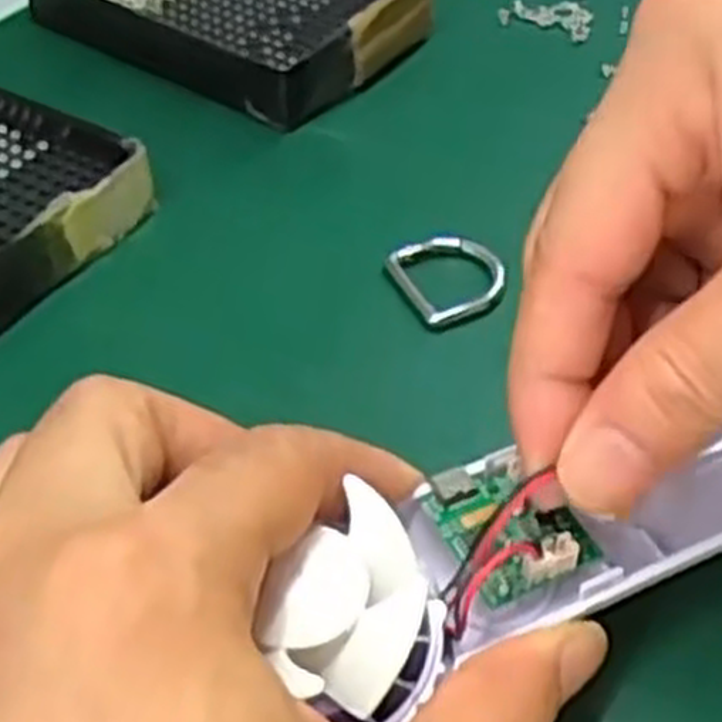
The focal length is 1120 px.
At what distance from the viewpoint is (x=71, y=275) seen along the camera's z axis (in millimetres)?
336

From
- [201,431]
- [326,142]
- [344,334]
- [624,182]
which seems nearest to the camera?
[624,182]

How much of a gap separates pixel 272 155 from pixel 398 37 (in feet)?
0.241

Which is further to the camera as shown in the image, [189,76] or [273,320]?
[189,76]

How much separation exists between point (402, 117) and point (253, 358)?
123 millimetres

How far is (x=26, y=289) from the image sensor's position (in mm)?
323

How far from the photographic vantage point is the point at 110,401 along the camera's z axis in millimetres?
223

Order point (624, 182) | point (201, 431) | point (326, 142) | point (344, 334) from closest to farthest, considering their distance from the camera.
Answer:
point (624, 182) < point (201, 431) < point (344, 334) < point (326, 142)

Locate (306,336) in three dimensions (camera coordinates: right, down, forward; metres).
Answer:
(-0.016, -0.007, 0.332)

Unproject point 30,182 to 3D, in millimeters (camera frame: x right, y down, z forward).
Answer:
(-102, -55, 350)

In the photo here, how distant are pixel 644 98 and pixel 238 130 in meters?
0.221

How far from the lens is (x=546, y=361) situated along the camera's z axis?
215 millimetres

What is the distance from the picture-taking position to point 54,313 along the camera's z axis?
0.325m

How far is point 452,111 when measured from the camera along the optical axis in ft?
1.338

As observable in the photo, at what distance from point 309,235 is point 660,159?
0.173 metres

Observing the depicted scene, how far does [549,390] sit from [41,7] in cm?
31.0

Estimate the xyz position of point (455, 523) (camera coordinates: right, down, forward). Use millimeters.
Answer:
(20, 34, 239)

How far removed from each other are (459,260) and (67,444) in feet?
0.532

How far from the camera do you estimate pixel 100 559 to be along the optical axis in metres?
0.169

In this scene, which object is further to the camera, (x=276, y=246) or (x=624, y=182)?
(x=276, y=246)

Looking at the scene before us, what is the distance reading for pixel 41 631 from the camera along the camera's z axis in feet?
0.547

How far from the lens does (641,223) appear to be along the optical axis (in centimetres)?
20.4

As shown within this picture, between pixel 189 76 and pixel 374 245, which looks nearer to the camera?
pixel 374 245
